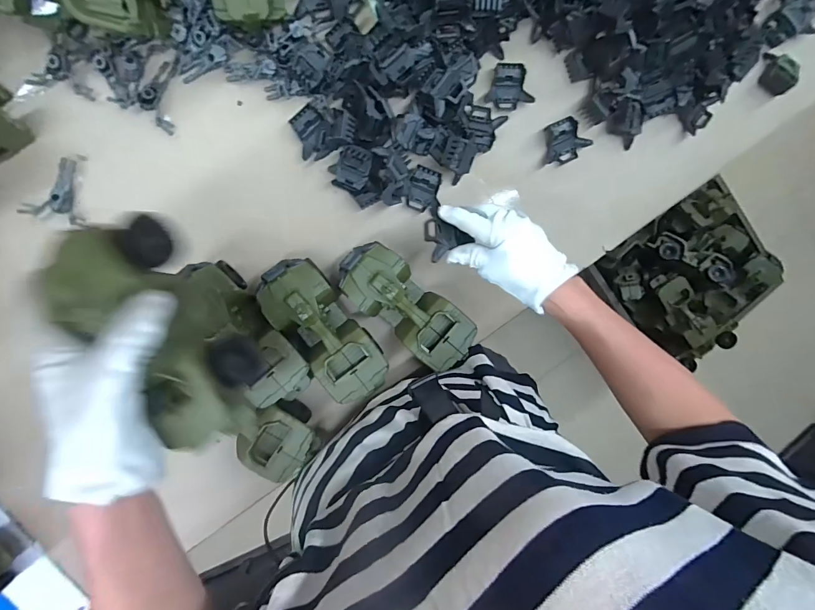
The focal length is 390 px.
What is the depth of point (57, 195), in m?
0.458
